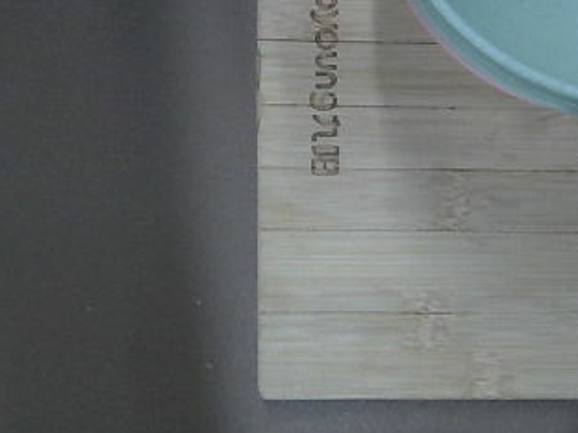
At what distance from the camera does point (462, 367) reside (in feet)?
1.04

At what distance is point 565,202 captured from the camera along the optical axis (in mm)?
302

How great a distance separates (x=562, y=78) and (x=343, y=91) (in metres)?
0.12

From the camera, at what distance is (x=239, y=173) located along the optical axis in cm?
32.3

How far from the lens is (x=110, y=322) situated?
1.102ft

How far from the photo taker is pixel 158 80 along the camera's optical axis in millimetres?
318

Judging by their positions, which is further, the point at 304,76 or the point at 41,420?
the point at 41,420

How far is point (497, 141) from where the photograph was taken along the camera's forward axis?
299 millimetres

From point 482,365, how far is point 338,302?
0.06 m

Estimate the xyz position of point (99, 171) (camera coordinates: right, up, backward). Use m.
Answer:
(-0.070, 0.017, -0.325)

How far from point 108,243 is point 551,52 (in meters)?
0.19

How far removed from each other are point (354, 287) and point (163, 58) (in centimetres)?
10.9

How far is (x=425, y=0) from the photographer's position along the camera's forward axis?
0.20m

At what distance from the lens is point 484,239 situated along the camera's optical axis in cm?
30.6

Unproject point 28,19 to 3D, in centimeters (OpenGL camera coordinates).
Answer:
(-9.4, 7.2, -31.6)

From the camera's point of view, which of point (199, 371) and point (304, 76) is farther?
point (199, 371)

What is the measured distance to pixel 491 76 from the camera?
21.0 cm

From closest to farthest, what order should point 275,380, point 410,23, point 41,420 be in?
1. point 410,23
2. point 275,380
3. point 41,420

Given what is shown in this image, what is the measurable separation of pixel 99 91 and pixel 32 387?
4.59 inches

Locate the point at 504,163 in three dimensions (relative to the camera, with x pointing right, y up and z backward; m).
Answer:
(0.077, 0.019, -0.301)

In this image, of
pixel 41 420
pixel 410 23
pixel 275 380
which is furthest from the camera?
pixel 41 420

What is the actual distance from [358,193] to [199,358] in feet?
0.30
